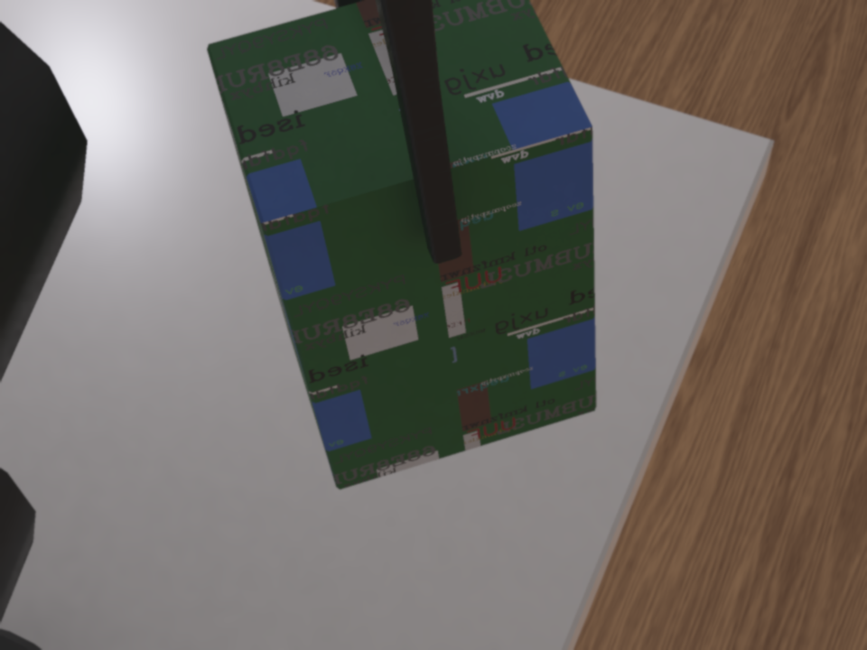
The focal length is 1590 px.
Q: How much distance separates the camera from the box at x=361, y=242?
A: ~0.37 metres
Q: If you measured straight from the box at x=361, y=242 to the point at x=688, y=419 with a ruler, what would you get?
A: ~1.42 metres
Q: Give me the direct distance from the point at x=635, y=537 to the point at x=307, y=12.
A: ~0.94 metres
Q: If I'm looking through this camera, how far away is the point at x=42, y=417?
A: ~0.70 metres
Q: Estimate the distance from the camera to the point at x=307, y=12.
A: ~0.86 metres
